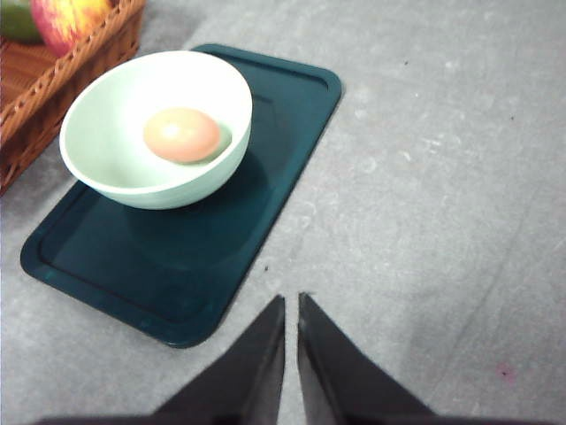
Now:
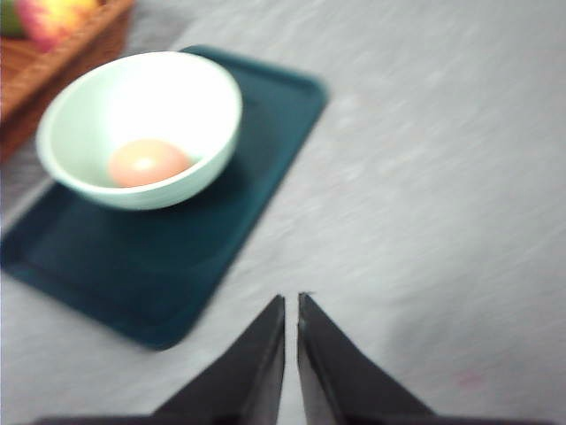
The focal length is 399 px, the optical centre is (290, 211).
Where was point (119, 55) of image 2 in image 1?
[134, 56]
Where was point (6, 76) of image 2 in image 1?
[24, 82]
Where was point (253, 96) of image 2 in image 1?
[266, 93]
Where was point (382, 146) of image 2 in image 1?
[400, 138]
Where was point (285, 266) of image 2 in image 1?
[305, 261]
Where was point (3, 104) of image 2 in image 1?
[21, 109]
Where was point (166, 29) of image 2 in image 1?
[178, 29]
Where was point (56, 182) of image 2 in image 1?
[78, 184]
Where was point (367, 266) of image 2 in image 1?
[389, 260]
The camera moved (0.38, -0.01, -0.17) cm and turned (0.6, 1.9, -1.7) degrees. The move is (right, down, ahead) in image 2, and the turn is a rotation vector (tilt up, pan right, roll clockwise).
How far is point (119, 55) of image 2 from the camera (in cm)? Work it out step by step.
In image 1: (134, 56)
Lens distortion: small
Without the rotation = (134, 56) rotated by (-0.6, -1.9, 1.7) degrees = (124, 54)
Shift in x = 124 − 119 = 5 px, too small to triangulate
Depth ≈ 41.4 cm
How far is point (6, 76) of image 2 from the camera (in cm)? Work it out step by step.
In image 1: (24, 82)
Lens distortion: small
Without the rotation = (24, 82) rotated by (-0.6, -1.9, 1.7) degrees = (9, 76)
Shift in x = 9 − 6 = 3 px, too small to triangulate
Depth ≈ 38.8 cm
